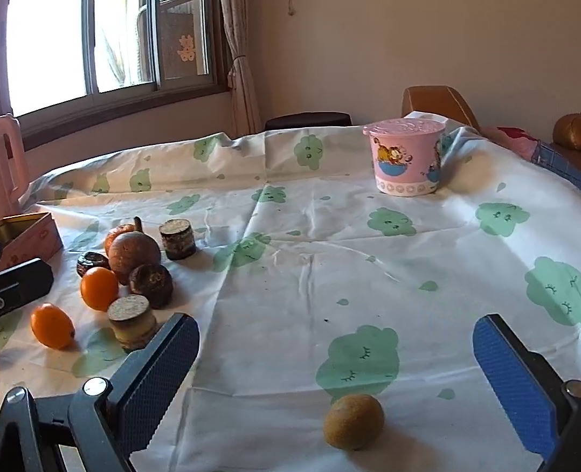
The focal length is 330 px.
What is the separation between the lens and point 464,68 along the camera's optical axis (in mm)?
1933

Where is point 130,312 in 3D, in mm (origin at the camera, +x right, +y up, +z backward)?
(-106, -50, -195)

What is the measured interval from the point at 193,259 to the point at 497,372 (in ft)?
0.891

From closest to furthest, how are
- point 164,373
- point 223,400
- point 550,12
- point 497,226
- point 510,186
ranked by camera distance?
point 164,373, point 223,400, point 497,226, point 510,186, point 550,12

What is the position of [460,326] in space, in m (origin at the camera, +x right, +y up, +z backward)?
(0.106, -0.059, -0.185)

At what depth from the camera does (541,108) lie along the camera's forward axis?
1.809m

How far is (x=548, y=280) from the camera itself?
18.4cm

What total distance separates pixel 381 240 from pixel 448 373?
159 millimetres

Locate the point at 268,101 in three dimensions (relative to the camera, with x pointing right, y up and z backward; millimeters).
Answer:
(-208, 1117, -2600)

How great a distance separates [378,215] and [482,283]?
0.152 meters

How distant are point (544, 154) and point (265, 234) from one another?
138.9 cm

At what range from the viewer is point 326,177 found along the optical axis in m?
0.467

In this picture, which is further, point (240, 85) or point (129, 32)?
point (240, 85)

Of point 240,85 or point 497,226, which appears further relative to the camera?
point 240,85

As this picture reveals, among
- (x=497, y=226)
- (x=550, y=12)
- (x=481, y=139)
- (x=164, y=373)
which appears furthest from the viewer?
(x=550, y=12)

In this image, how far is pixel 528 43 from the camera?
1.627m

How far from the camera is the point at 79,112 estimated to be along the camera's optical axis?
1290 mm

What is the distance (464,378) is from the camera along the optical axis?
0.150 meters

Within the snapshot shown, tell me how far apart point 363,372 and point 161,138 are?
1.950 meters

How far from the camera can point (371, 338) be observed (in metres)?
0.193

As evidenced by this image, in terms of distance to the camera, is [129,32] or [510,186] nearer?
[510,186]

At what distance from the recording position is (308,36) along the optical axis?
2249 millimetres

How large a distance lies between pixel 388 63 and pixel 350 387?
2.488 meters
